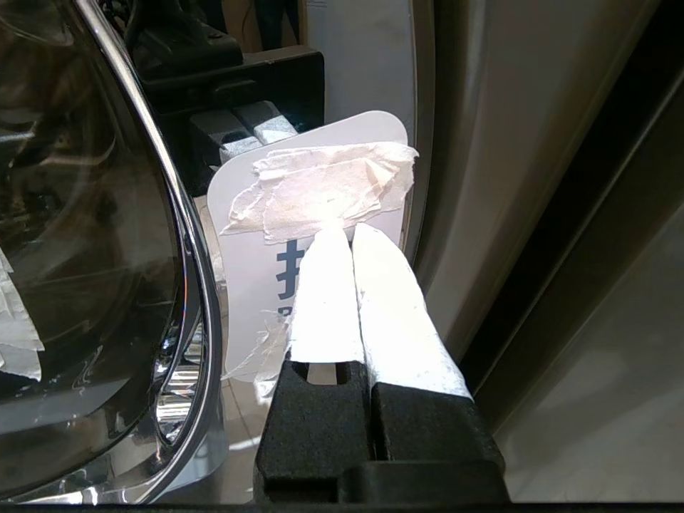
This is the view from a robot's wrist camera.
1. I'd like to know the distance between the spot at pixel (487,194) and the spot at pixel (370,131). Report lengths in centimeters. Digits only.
5.2
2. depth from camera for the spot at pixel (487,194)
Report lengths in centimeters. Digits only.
14.8
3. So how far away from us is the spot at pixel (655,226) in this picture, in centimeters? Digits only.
18.0
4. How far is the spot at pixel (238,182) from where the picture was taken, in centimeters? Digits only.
10.8
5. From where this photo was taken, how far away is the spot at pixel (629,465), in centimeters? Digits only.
28.2
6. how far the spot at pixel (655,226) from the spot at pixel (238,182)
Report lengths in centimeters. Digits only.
16.0
